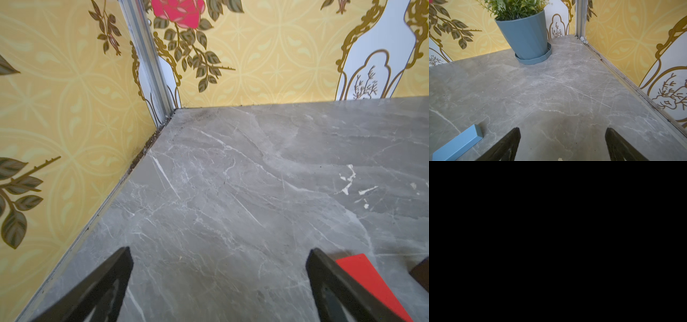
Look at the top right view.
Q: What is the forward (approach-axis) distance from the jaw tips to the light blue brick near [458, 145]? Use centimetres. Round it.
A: That'd be 3 centimetres.
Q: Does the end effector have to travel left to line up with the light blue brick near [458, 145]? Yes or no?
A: yes
